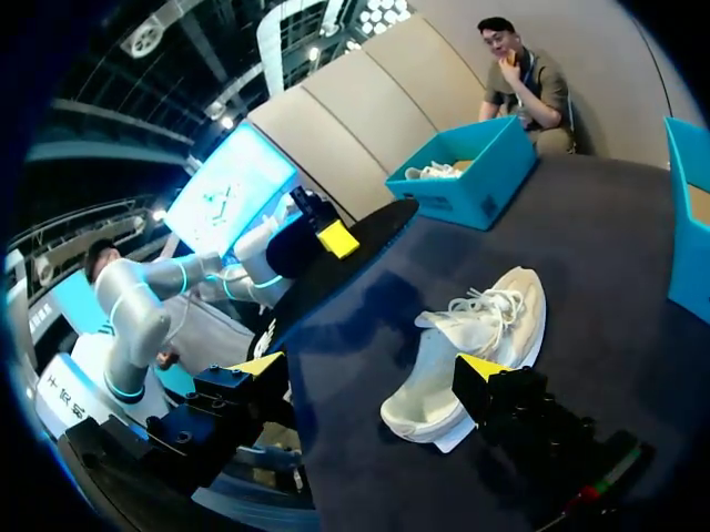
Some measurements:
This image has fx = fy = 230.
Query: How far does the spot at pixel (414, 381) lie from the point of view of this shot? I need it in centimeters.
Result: Its depth is about 27.0 cm.
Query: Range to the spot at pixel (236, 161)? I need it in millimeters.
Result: Looks like 1440 mm.
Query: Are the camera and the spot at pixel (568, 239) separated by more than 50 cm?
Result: No
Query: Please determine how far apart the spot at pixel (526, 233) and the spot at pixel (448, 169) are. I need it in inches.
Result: Best guess: 10.9 in.
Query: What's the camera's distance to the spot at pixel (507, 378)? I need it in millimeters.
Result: I'd say 71 mm.
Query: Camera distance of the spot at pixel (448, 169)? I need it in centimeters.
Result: Around 55.0 cm.
